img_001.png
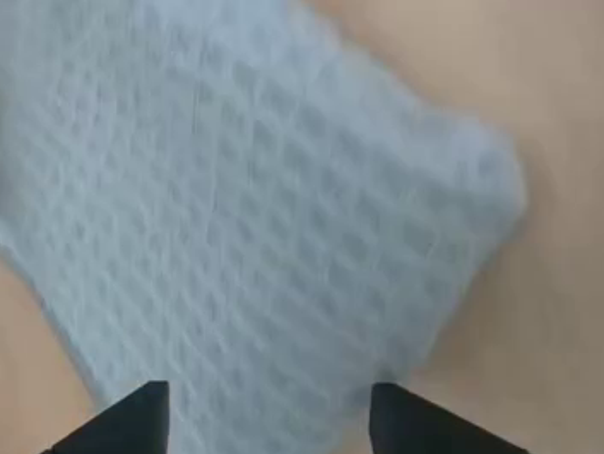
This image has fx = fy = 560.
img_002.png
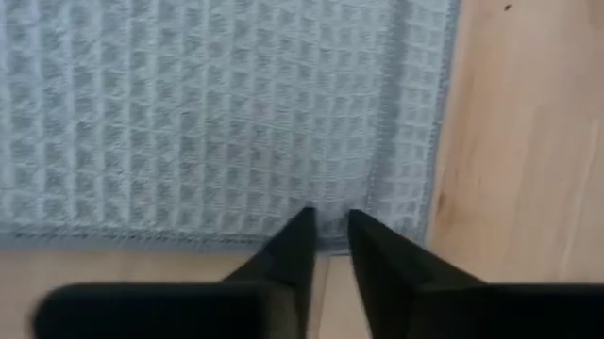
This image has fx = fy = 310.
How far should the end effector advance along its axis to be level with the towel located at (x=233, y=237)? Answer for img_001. 41 mm
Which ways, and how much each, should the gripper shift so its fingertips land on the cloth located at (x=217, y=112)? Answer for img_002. left 35 mm, then up 42 mm, then back 8 mm
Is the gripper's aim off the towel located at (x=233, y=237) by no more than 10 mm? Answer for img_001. no
